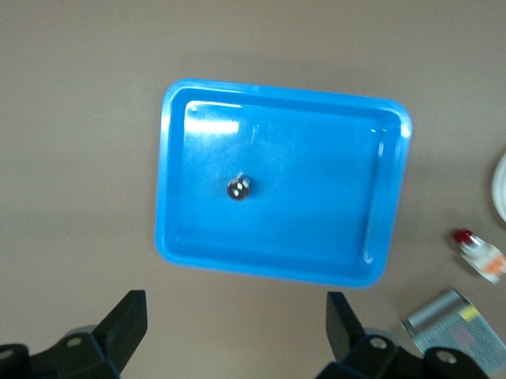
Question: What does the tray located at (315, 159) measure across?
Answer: 33.5 centimetres

